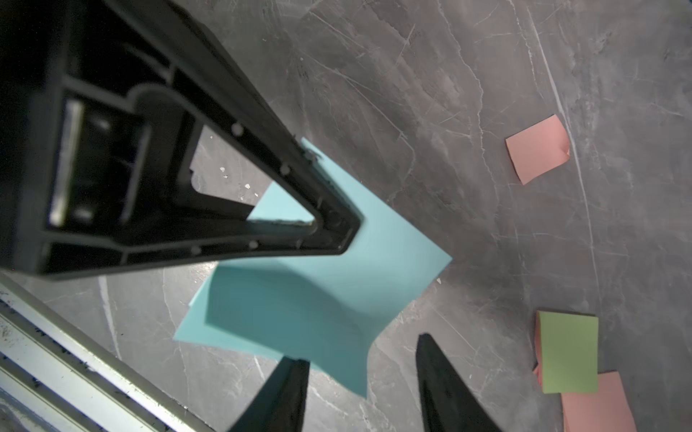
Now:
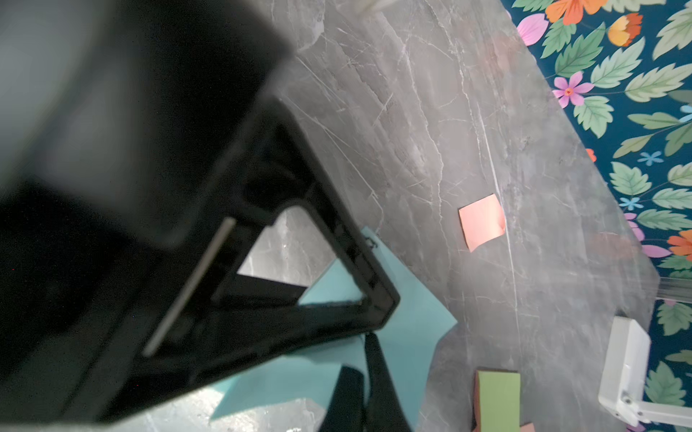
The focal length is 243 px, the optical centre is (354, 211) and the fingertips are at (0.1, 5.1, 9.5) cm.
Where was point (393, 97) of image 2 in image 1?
[415, 27]
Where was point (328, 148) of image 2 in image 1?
[351, 97]
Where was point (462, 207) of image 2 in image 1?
[511, 135]
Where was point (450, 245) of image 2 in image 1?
[497, 179]
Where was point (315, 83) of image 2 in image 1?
[332, 34]
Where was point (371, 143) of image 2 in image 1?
[395, 83]
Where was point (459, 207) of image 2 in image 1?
[506, 136]
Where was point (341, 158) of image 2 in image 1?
[365, 104]
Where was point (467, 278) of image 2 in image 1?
[520, 214]
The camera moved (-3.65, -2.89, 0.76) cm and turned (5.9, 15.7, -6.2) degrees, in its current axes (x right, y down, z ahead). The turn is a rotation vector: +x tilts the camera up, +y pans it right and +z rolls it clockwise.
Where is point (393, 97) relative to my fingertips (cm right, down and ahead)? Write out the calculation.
In image 1: (415, 27)
Lens distortion: small
Without the rotation = (415, 27) rotated by (-5.9, -15.7, 6.2) degrees = (362, 73)
Disparity in x = 362 − 393 = -31 px
Pixels from centre = 362 − 354 = 8 px
Depth = (focal length × move right − pixels from centre × move ahead) / disparity = (243 × (-3.65) − 8 × 0.76) / (-31) = (-886.95 − 6.08) / (-31) = -893.03 / (-31) = 28.8 cm
Right of the camera ≈ 4.5 cm
Down from the camera ≈ -12.7 cm
Offset = (right, down, depth) − fingertips = (4.5, -12.7, 28.8) − (0.1, 5.1, 9.5) = (4.4, -17.8, 19.3) cm
Between the fingers? no
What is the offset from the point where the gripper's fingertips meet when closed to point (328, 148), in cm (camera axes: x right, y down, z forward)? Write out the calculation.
In image 1: (351, 97)
Lens distortion: small
Without the rotation = (351, 97) rotated by (-5.9, -15.7, 6.2) degrees = (295, 120)
Disparity in x = 295 − 328 = -33 px
Pixels from centre = 295 − 354 = -59 px
Depth = (focal length × move right − pixels from centre × move ahead) / disparity = (243 × (-3.65) − (-59) × 0.76) / (-33) = (-886.95 − (-44.84)) / (-33) = -842.11 / (-33) = 25.5 cm
Right of the camera ≈ -2.7 cm
Down from the camera ≈ -6.1 cm
Offset = (right, down, depth) − fingertips = (-2.7, -6.1, 25.5) − (0.1, 5.1, 9.5) = (-2.8, -11.2, 16.0) cm
Between the fingers? no
